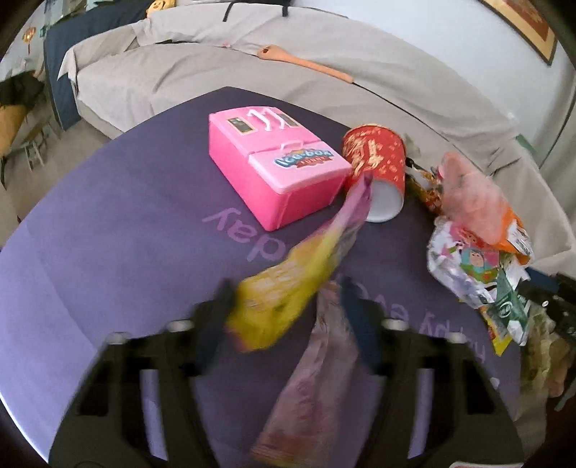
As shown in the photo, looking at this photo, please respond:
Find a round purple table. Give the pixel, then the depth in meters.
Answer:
[107,234], 0.122 meters

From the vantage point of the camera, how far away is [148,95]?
459 mm

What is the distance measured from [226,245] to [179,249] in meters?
0.03

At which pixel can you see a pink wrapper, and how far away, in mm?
(309, 388), 98 mm

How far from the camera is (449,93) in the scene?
21.29 inches

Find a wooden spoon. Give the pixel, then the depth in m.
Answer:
[306, 62], 0.690 m

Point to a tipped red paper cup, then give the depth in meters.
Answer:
(378, 166), 0.167 meters

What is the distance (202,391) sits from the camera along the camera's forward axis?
0.284 ft

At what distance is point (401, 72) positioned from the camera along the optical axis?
59.1cm

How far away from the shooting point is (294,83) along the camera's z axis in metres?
0.49

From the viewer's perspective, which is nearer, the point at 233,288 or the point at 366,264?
the point at 233,288

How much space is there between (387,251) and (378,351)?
5.18 inches

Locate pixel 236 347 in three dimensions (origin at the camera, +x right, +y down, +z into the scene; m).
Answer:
(-0.027, 0.064, 0.107)

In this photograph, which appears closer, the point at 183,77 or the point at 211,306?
the point at 211,306

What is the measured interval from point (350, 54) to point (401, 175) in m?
0.81

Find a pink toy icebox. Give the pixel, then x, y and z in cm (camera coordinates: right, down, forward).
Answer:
[277, 162], at (-0.6, -4.4, 14.0)

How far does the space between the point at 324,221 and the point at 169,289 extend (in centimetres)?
12.7

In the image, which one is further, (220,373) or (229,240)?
(229,240)

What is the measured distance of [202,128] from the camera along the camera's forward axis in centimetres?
22.6

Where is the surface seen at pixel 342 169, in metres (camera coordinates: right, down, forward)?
(0.042, -0.045, 0.156)

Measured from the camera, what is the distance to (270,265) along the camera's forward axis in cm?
14.2

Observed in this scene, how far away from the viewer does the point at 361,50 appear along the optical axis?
608mm
